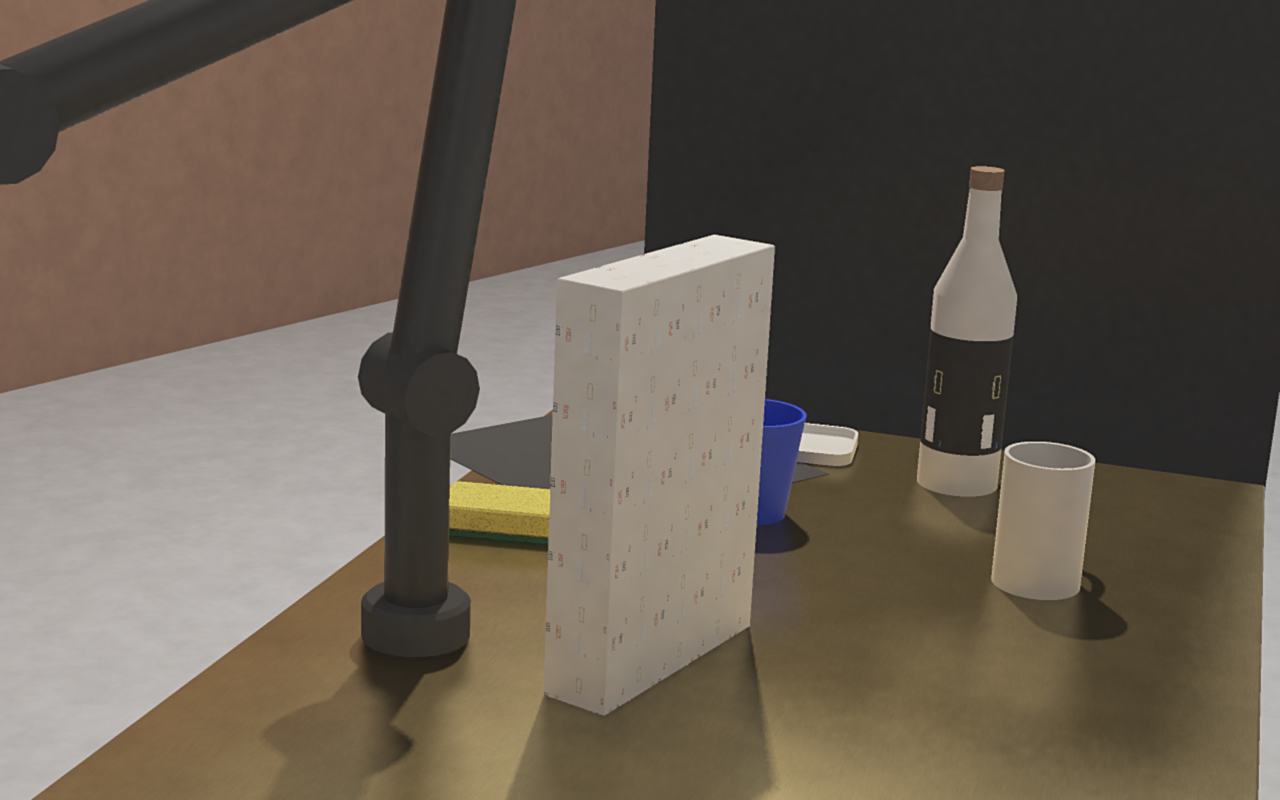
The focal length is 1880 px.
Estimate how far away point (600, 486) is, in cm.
123.9
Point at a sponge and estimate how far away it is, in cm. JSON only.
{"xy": [499, 512], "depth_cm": 158.2}
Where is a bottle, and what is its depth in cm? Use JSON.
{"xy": [969, 354], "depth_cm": 171.3}
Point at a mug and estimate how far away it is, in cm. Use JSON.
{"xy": [1042, 520], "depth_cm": 149.8}
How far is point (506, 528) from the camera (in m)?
1.585
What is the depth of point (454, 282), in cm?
130.1
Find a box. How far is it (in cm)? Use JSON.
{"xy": [654, 465], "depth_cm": 127.1}
